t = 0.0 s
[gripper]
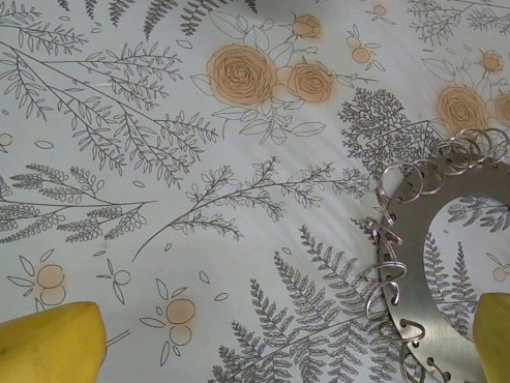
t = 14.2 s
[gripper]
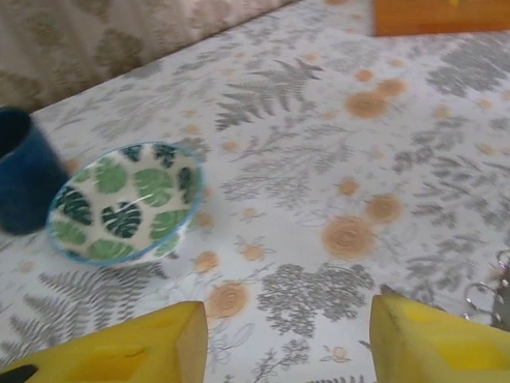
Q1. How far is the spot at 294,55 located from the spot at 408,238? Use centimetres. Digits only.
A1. 30.5

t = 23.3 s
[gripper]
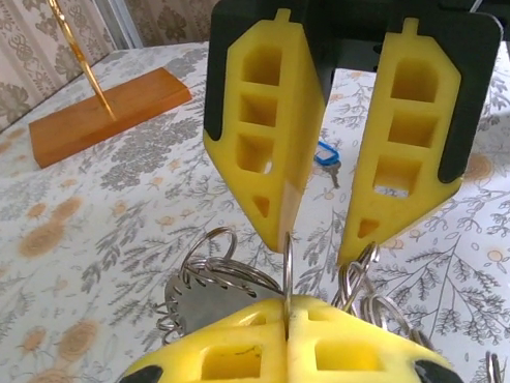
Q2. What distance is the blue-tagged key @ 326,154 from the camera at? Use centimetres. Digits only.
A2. 39.1

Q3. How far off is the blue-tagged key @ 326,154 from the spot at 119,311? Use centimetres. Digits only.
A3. 22.6

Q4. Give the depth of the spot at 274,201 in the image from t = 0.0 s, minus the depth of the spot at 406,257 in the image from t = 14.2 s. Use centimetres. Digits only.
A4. -9.2

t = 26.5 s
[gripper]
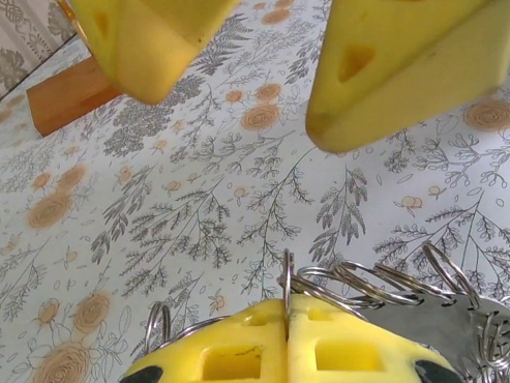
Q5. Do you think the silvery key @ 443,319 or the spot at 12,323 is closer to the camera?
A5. silvery key @ 443,319

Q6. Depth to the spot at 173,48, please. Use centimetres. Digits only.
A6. 9.8

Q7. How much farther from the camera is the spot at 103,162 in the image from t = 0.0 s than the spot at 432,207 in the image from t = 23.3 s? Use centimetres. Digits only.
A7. 10.1

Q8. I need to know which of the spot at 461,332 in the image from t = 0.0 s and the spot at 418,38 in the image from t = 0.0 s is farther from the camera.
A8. spot at 418,38 in the image from t = 0.0 s

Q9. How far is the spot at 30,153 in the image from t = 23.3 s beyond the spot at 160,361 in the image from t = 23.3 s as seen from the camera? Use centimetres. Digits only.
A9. 48.7

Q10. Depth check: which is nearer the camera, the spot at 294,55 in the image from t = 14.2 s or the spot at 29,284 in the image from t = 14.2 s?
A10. spot at 29,284 in the image from t = 14.2 s

